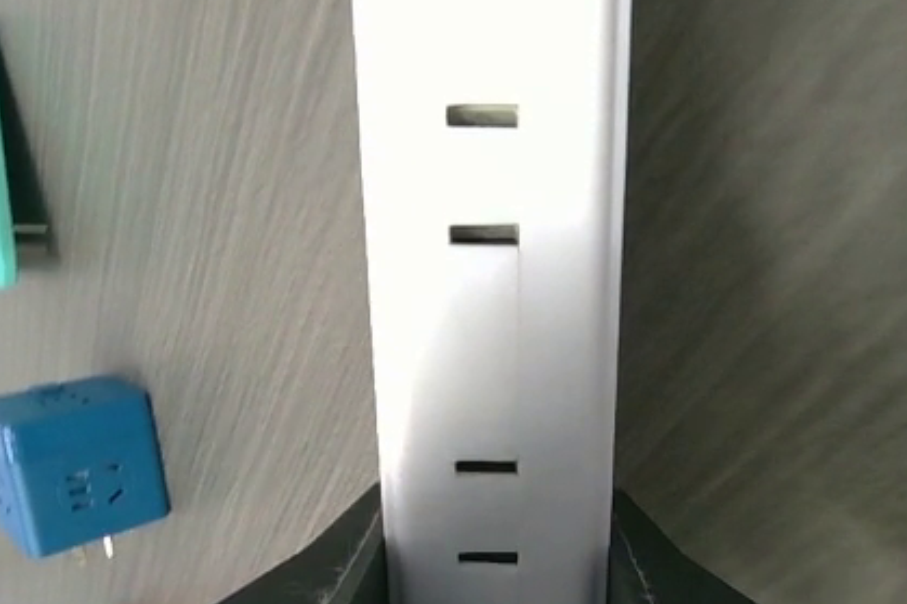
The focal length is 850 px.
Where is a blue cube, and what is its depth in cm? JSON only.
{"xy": [70, 451], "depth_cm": 34.9}
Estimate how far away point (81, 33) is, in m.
0.34
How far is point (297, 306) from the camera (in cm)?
26.3
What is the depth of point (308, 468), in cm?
28.2
